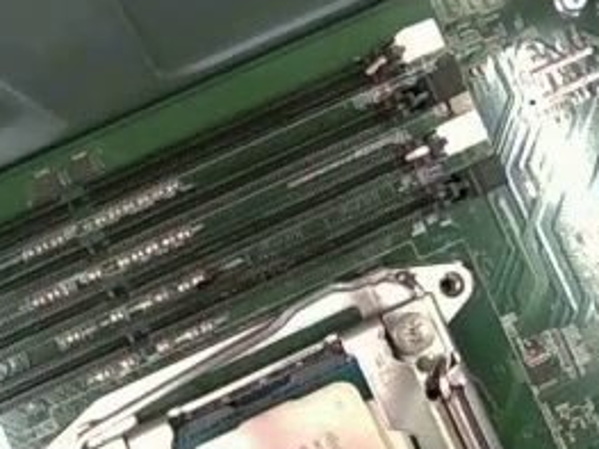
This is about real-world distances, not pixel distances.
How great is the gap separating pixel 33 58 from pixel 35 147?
0.194 ft

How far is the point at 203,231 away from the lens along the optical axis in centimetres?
19.5

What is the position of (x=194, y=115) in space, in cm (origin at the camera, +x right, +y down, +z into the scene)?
(-2.3, -2.4, 19.5)

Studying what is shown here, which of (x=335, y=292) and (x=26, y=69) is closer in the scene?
(x=26, y=69)

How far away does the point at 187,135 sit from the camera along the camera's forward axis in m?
0.195

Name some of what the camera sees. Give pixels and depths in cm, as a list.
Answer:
- socket (454,422): 19.2 cm

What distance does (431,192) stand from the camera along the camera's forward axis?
7.60 inches

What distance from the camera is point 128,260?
0.194 m

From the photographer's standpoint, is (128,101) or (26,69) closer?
(26,69)

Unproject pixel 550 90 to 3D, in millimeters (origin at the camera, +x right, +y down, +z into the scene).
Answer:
(56, -30, 201)

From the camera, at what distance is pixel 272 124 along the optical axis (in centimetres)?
19.5

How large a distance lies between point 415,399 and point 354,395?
1.3 cm

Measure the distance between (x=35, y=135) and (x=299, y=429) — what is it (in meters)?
0.081

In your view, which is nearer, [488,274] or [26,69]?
[26,69]

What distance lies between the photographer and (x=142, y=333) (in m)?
0.194

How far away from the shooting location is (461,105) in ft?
0.609

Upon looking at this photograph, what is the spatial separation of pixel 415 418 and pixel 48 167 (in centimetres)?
9.5

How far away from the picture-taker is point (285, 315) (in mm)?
193
